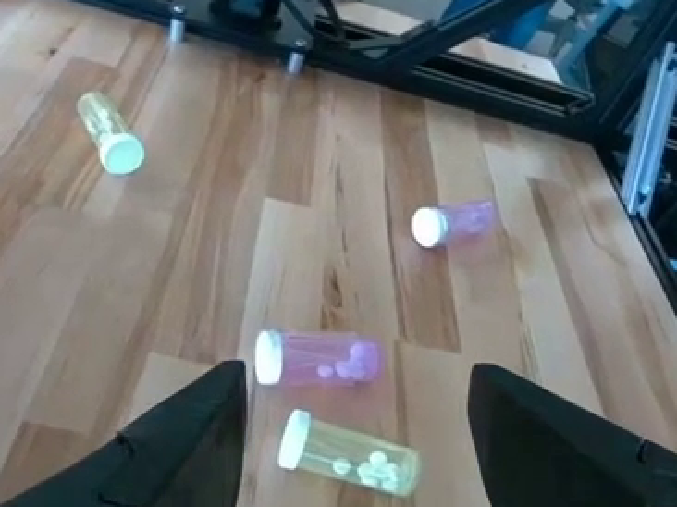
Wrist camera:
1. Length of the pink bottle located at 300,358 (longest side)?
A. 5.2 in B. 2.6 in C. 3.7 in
B
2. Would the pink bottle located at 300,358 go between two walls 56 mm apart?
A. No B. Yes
B
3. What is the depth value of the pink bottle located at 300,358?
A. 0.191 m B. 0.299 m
B
